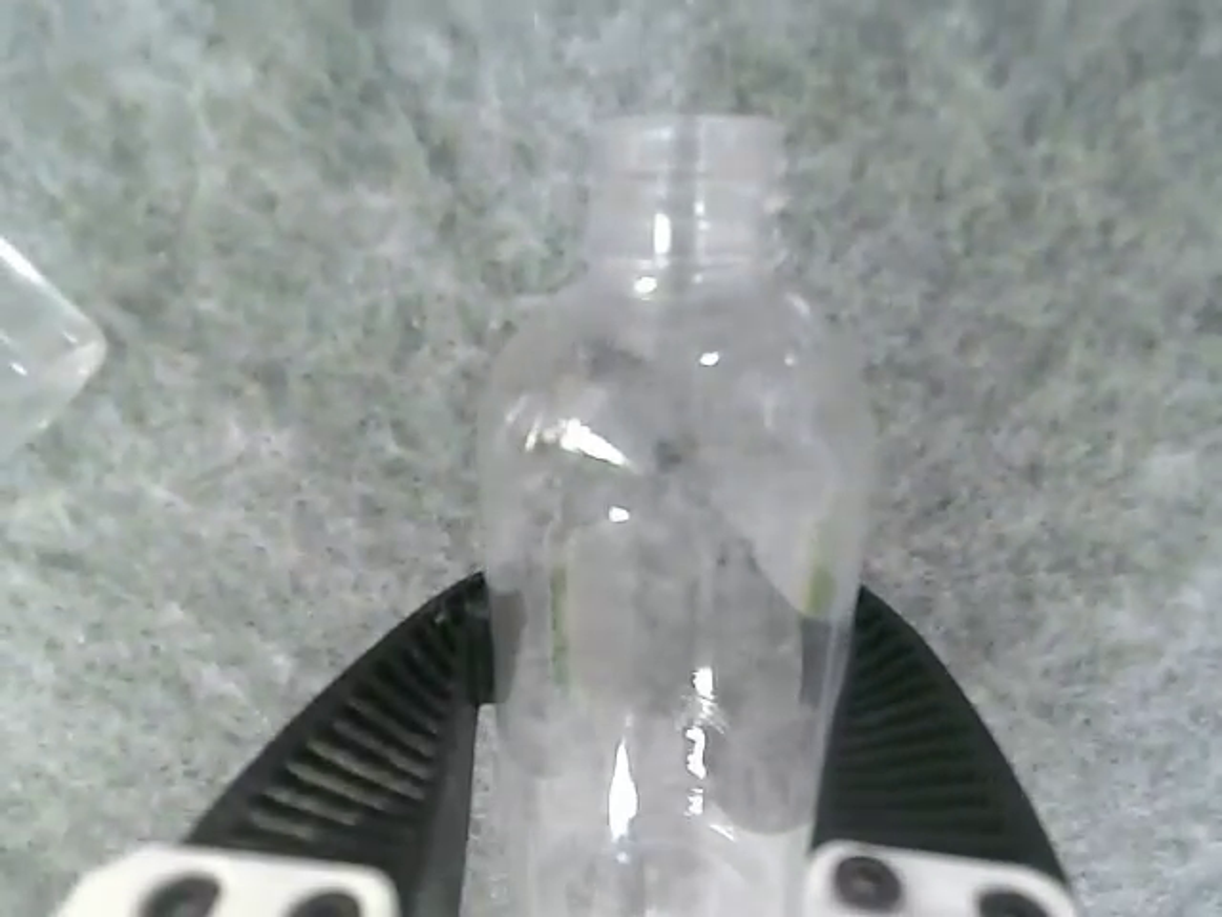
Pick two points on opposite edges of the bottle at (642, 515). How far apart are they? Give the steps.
Actual size ≈ 5.2 cm
Edge pixels: (482, 515), (867, 515)
Size in the image = 867 - 482 = 385 px
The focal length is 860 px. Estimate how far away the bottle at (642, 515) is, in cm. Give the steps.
Distance = focal length · actual size / size in the image = 860 · 5.2 / 385 = 11.6 cm
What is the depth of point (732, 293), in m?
0.100
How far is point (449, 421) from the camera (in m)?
0.116
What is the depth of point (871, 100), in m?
0.098
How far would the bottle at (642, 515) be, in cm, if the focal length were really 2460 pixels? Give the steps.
Distance = focal length · actual size / size in the image = 2460 · 5.2 / 385 = 33.2 cm
